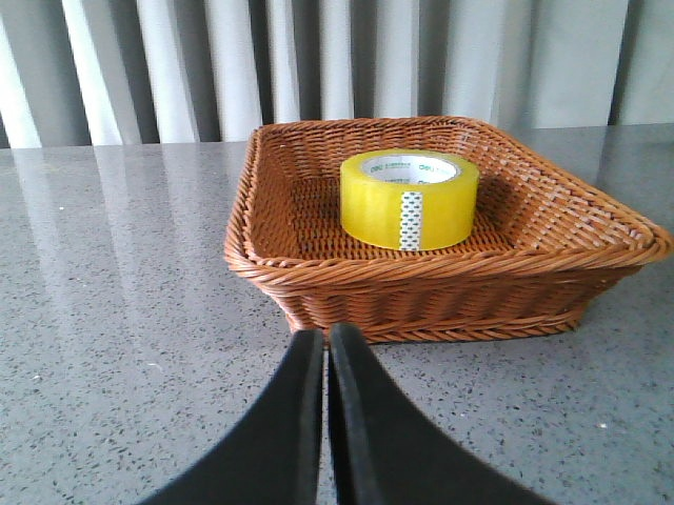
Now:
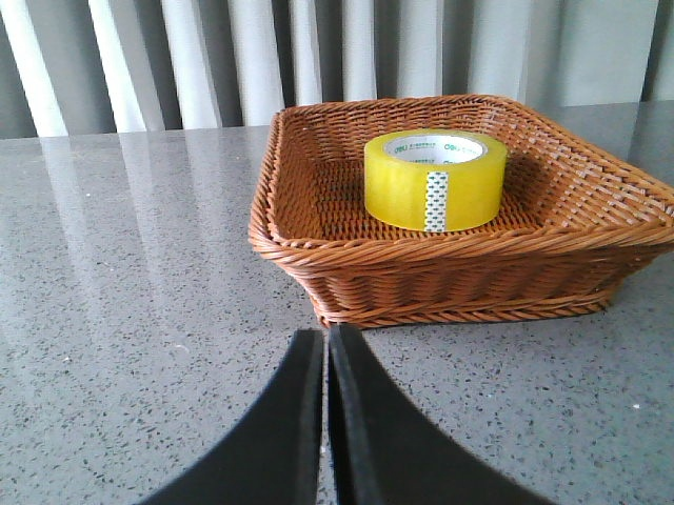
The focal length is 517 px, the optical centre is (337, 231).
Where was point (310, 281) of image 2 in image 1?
[285, 300]
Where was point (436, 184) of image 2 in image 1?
[411, 204]
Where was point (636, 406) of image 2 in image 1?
[603, 425]
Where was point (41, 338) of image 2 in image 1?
[10, 355]
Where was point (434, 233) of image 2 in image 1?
[409, 251]
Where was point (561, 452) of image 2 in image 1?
[531, 472]
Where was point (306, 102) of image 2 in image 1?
[284, 118]
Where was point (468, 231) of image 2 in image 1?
[441, 251]
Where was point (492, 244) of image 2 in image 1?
[463, 265]
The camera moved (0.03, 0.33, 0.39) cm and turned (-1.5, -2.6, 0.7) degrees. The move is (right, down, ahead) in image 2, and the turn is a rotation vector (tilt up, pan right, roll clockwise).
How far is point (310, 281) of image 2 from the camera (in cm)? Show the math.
Same point in image 1: (285, 300)
Lens distortion: small
Without the rotation = (285, 300) rotated by (1.5, 2.6, -0.7) degrees = (309, 287)
Shift in y = 287 - 281 = 6 px, too small to triangulate
Estimated depth ≈ 27.5 cm
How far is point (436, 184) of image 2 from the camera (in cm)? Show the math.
Same point in image 1: (411, 204)
Lens distortion: small
Without the rotation = (411, 204) rotated by (1.5, 2.6, -0.7) degrees = (435, 189)
Shift in y = 189 - 184 = 5 px, too small to triangulate
Estimated depth ≈ 36.8 cm
